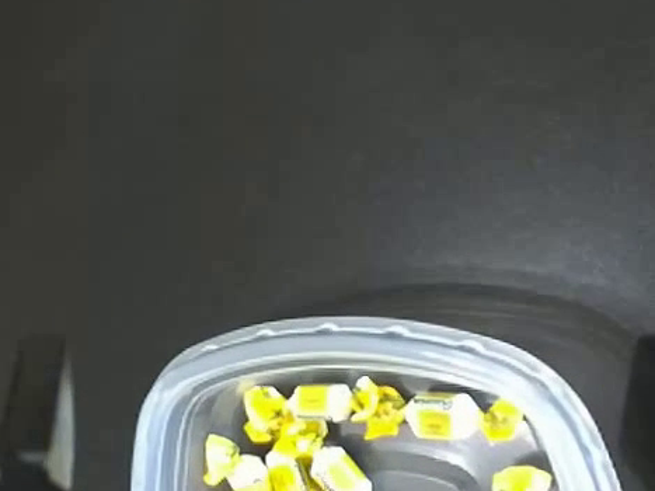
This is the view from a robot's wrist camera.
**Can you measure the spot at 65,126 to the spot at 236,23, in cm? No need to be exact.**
10 centimetres

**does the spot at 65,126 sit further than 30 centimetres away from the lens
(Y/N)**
Y

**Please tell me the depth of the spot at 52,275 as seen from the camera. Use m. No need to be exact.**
0.48 metres

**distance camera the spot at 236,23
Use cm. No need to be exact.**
43 centimetres

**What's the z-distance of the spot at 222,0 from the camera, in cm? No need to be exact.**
43 centimetres

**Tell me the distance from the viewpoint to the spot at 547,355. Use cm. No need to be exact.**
38 centimetres

